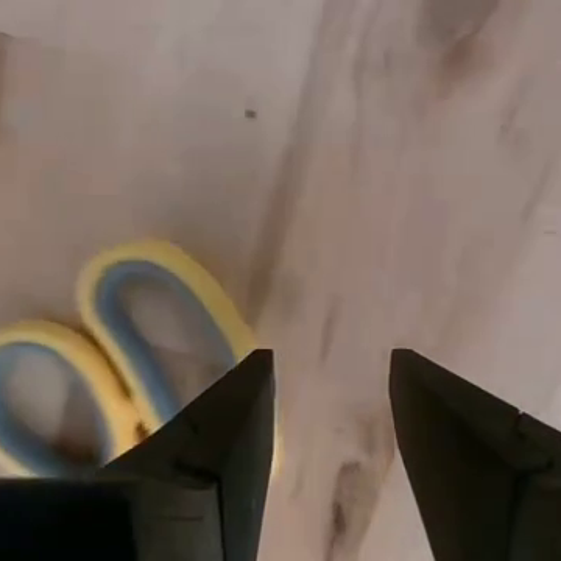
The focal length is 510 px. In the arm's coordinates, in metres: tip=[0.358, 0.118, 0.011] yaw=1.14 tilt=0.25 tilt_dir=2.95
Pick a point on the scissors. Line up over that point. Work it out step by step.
Scissors: at (120, 366)
Spot straight below the gripper: (336, 348)
Gap right in the image: about -0.053 m
Gap up in the image: about -0.004 m
Image right, in the arm's axes = (cos(yaw), sin(yaw)) = (cos(1.14), sin(1.14)) = (0.418, 0.909)
Image up, in the arm's axes = (-sin(yaw), cos(yaw)) = (-0.909, 0.418)
Move = gap right * image right + gap up * image up = -0.053 * (0.418, 0.909) + (-0.004) * (-0.909, 0.418) = (-0.019, -0.050) m
New position = tip + move = (0.358, 0.118) + (-0.019, -0.050) = (0.339, 0.068) m
Distance to move = sqrt((-0.019)^2 + (-0.050)^2) = 0.053 m
Already lined up (within 0.02 m)? 0.053 >= 0.02, so no
